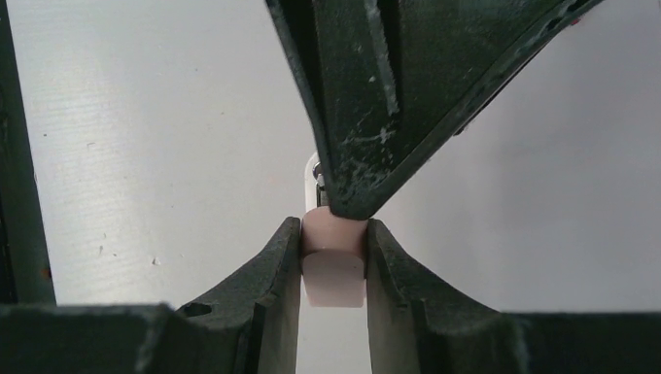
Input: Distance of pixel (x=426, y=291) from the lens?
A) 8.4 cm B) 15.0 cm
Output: A
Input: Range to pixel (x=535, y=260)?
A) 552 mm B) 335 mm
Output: B
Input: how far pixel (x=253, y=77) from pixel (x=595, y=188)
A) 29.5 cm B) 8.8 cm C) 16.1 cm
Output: A
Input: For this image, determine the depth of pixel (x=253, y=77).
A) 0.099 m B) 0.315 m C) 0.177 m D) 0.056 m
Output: B
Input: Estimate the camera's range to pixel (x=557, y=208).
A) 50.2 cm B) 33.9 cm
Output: B
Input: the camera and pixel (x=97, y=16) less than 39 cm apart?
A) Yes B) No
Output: A
